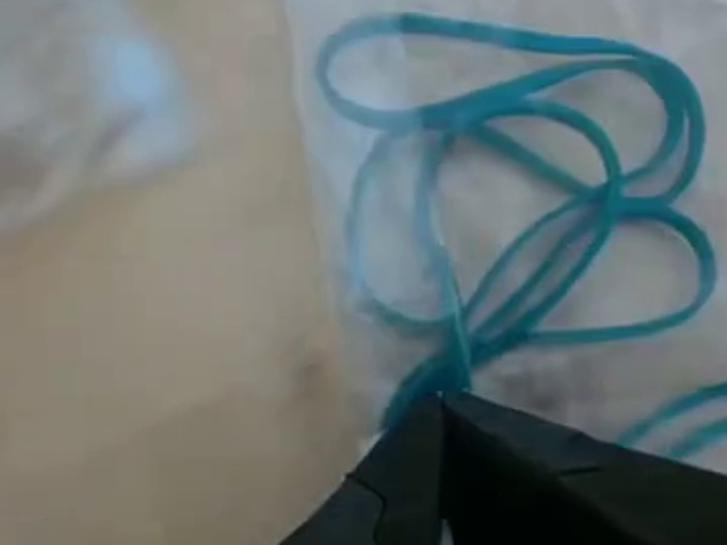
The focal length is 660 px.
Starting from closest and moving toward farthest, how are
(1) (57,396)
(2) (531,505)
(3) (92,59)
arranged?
(2) (531,505) < (1) (57,396) < (3) (92,59)

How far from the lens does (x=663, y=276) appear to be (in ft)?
0.387

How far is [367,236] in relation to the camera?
0.396 ft

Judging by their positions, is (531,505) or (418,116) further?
(418,116)

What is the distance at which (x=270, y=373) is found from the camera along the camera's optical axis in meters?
0.113

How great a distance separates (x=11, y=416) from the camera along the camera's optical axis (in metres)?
0.111

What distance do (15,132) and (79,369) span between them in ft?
0.161

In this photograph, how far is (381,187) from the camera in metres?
0.124

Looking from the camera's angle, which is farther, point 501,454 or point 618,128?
point 618,128

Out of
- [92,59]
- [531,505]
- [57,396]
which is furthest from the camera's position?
[92,59]

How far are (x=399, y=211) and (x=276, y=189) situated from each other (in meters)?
0.023

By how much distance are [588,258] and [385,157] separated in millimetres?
42

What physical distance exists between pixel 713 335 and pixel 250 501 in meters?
0.085

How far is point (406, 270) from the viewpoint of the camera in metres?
0.119

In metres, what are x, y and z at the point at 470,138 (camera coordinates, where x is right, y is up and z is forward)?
(0.021, 0.025, 0.126)

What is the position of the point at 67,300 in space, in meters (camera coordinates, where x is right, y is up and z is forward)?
(-0.053, -0.005, 0.118)

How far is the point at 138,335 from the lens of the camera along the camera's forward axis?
11.5 cm

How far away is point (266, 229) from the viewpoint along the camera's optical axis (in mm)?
121

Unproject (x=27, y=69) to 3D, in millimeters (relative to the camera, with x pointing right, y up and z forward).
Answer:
(-66, 40, 132)

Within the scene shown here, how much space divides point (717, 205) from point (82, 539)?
0.126 m

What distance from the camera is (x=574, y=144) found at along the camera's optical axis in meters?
0.126

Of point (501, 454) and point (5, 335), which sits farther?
point (5, 335)
